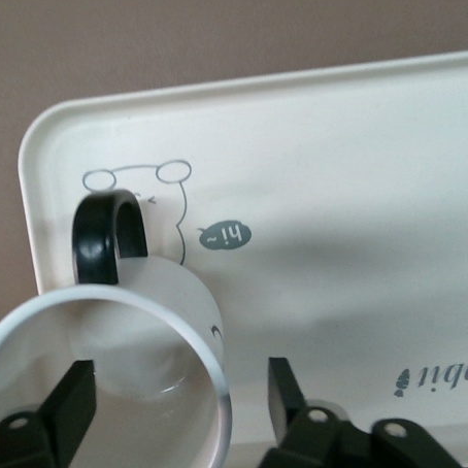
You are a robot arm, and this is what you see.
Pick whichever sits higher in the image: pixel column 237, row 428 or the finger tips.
In the image, the finger tips appear higher than pixel column 237, row 428.

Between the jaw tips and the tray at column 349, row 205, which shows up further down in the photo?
The jaw tips are further down in the photo.

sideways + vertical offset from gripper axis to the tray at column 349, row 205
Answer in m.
You'd move 0.088 m right and 0.068 m up.

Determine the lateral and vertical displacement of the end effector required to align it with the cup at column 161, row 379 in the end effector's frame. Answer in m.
The gripper should go 0.014 m left and 0.025 m down.

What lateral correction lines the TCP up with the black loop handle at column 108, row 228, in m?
0.027 m left.

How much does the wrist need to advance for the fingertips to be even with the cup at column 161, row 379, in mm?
That'd be 48 mm.

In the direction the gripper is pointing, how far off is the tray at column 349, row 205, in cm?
Estimated 6.0 cm.

